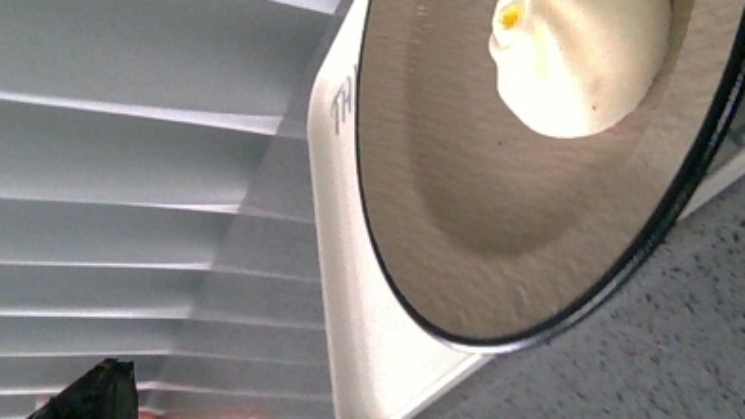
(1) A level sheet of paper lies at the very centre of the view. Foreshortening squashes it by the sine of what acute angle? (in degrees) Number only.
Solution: 23
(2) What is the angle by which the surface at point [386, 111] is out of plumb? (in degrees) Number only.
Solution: 61
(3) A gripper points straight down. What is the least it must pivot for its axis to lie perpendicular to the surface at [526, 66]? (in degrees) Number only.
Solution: 32
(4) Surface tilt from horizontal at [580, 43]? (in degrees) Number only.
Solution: 44
